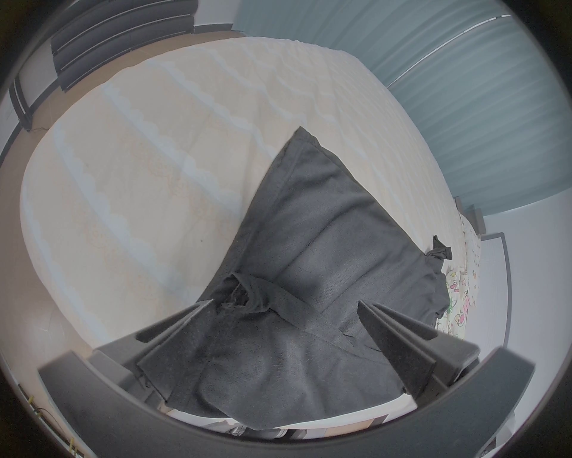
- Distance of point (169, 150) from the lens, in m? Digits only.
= 0.112
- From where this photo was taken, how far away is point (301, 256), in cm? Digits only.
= 13.6
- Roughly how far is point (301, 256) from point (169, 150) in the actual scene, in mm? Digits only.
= 157
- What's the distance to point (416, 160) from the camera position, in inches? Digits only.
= 16.8
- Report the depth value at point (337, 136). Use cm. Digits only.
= 22.1
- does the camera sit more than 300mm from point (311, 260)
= No.
